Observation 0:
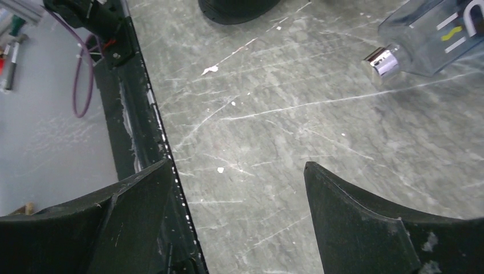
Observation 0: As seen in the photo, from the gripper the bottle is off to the right.
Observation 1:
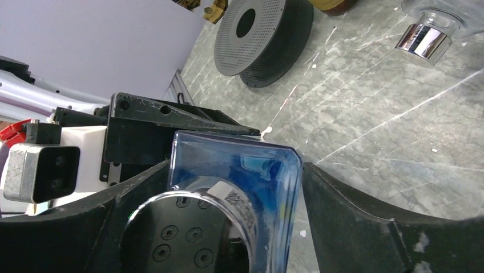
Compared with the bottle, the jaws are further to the left in the image.
